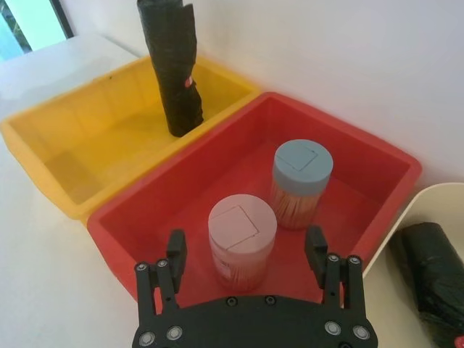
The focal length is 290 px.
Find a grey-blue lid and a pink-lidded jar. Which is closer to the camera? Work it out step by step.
Grey-blue lid: at (303, 163), depth: about 24.0 cm
Pink-lidded jar: at (242, 222), depth: about 20.5 cm
Depths: 20.5 < 24.0
Answer: pink-lidded jar
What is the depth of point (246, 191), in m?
0.323
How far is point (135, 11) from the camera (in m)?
0.468
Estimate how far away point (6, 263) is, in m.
0.288
